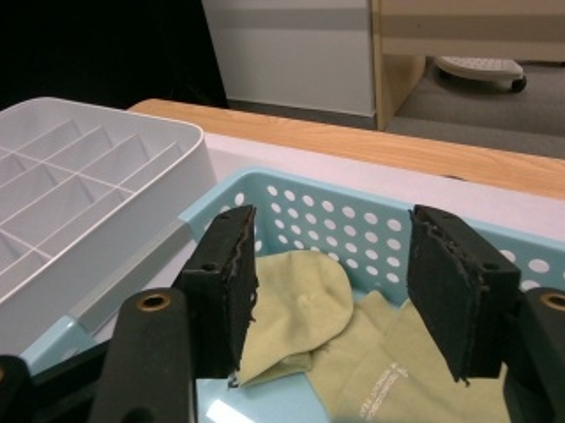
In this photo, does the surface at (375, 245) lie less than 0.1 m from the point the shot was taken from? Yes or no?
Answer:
no
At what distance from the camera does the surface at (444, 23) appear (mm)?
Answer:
approx. 1219 mm
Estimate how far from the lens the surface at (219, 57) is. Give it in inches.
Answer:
approx. 66.3 in
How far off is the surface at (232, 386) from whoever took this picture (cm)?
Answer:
approx. 23.6 cm
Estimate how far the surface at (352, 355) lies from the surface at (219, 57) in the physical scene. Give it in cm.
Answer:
approx. 167.1 cm
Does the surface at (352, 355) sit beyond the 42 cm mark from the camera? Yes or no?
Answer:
no
